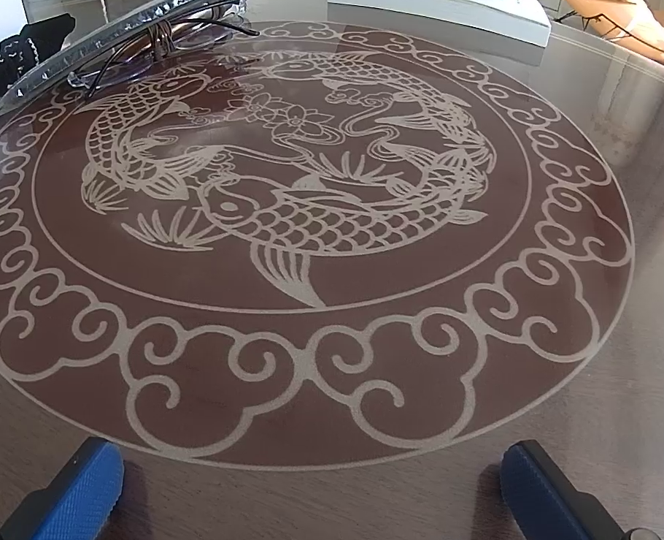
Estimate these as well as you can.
the spot at (255, 142) depth from viewpoint - 20.4cm
farthest of the spot at (315, 331) and the spot at (353, 127) - The spot at (353, 127)
the spot at (159, 497) camera distance - 10.1cm
distance from camera to the spot at (136, 347) - 13.0cm
the spot at (119, 362) camera range - 12.7cm
depth of the spot at (24, 166) - 19.7cm
the spot at (159, 497) distance from the spot at (119, 362) - 4.6cm
